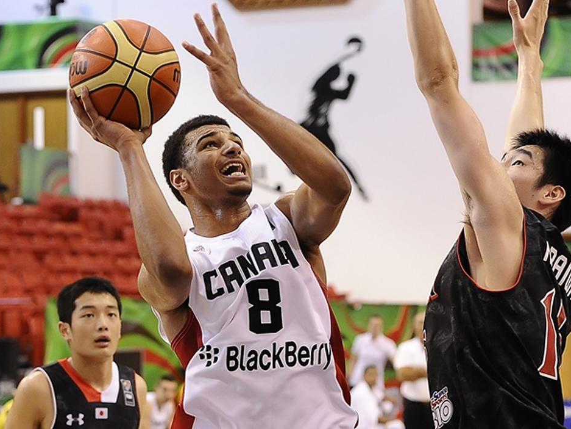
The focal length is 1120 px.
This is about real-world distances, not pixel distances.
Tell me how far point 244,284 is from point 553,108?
43.9 feet

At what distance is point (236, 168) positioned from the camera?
357 cm

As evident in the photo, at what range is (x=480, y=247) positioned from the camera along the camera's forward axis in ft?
10.0

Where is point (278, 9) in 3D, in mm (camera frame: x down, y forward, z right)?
(-3284, 17974, -108)

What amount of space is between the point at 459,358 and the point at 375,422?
8.00 m

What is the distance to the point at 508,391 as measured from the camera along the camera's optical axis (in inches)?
121

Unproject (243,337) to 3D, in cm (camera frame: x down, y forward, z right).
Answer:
(37, 339, -13)

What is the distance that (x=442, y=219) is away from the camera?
16923mm

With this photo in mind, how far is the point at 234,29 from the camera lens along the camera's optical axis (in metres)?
18.1

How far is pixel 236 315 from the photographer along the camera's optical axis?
135 inches

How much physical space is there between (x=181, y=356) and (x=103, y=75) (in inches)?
36.5

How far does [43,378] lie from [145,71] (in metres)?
1.68

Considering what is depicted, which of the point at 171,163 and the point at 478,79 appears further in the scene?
the point at 478,79

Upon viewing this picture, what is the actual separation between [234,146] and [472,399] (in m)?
1.10

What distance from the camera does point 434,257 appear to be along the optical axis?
17045 millimetres

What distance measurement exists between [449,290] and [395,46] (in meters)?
14.5

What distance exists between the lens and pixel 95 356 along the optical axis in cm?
472

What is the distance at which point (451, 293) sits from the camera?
3.19 metres

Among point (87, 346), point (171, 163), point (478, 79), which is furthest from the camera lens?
point (478, 79)

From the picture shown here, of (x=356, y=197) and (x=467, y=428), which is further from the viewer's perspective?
(x=356, y=197)

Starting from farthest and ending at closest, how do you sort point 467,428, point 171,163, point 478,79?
point 478,79 → point 171,163 → point 467,428

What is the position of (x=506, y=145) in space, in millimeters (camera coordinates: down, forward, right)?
(-220, 3605, 705)

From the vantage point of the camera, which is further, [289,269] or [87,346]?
[87,346]
